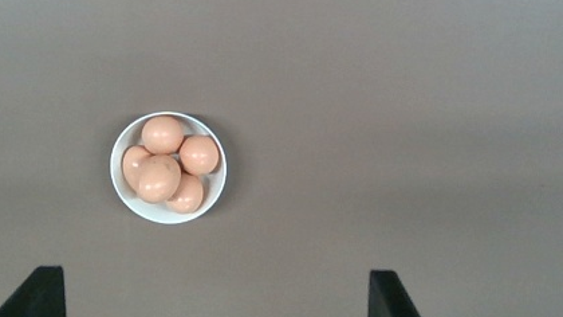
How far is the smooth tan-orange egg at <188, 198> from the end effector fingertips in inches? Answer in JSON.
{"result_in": 14.8}
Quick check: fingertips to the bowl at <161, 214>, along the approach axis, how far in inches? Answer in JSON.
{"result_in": 14.9}
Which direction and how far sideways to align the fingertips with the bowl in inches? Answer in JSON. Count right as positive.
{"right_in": -3.4}
